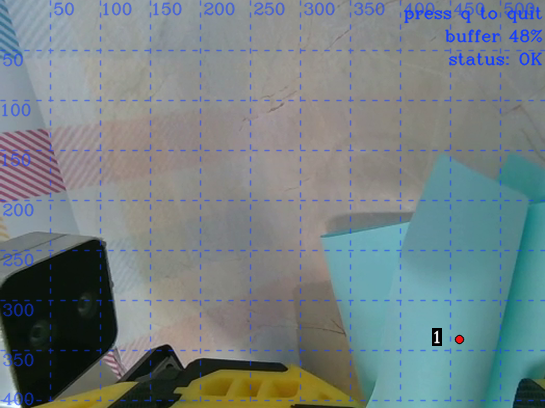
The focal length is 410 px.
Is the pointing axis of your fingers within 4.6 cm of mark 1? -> yep
